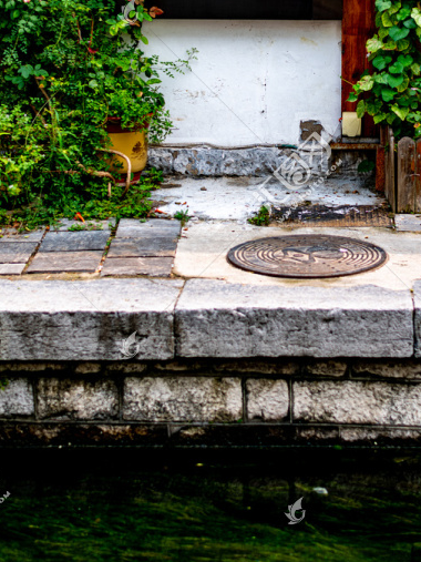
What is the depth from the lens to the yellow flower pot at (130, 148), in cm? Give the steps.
Edges: (135, 124), (135, 173)
Actual span across the view: about 34.7 cm
Span in pixels = 173 - 124 = 49 px
Focal length: about 970 px
Distance from the camera = focal length * actual span / span in pixels = 970 * 34.7 / 49 = 686.9 cm
